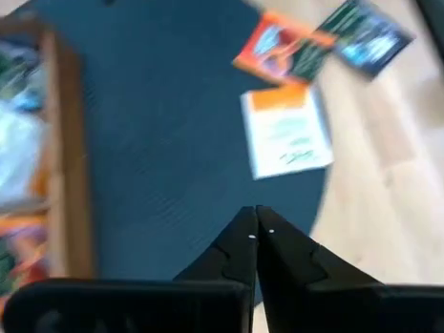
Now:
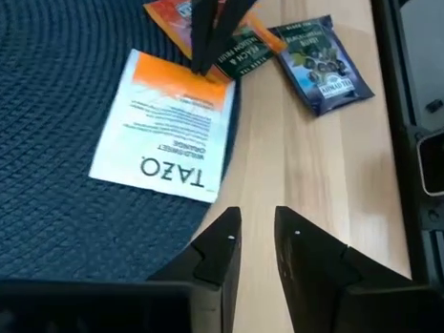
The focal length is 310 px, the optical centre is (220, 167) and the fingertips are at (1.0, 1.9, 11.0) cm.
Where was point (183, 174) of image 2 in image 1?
[304, 156]
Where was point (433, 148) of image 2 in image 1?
out of view
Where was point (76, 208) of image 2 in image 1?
[258, 196]
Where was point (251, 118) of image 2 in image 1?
[330, 101]
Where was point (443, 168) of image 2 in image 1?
out of view
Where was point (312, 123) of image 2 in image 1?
[372, 83]
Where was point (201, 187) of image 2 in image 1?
[318, 158]
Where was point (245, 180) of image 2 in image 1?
[342, 143]
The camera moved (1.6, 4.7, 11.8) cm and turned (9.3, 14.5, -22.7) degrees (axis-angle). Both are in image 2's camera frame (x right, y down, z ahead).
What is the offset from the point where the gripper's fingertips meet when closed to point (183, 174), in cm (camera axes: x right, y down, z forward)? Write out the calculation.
In image 1: (304, 156)
Lens distortion: small
Without the rotation = (304, 156) rotated by (-9.3, -14.5, 22.7) degrees = (214, 223)
Disparity in y = 223 - 174 = 49 px
Pixels from centre = 223 - 167 = 56 px
Depth = (focal length * move down - pixels from centre * move ahead) / disparity = (310 * 4.7 - 56 * 11.8) / 49 = (1457 - 660.8) / 49 = 796.2 / 49 = 16.2 cm
Right of the camera = (x - centre x) * depth / focal length = (183 - 220) * 16.2 / 310 = -1.9 cm
Down from the camera = (y - centre y) * depth / focal length = (174 - 167) * 16.2 / 310 = 0.4 cm
From the fingertips = (right, down, depth) - fingertips = (-1.9, 0.4, 16.2) - (1.0, 1.9, 11.0) = (-2.9, -1.5, 5.2) cm
Between the fingers? no
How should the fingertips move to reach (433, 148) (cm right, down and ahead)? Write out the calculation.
In image 1: out of view, so can't triangulate
Depth by eye: about 20.7 cm
Right of the camera: about 14.4 cm
Down from the camera: about -1.3 cm
From the fingertips = (right, down, depth) - fingertips = (14.4, -1.3, 20.7) - (1.0, 1.9, 11.0) = (13.4, -3.2, 9.7) cm
Between the fingers? no
